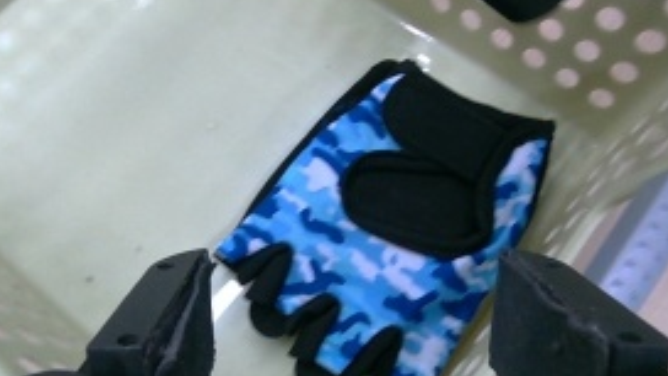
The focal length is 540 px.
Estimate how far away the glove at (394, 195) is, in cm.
19.8
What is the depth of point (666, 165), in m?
0.136
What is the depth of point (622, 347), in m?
0.068
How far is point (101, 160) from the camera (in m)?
0.230
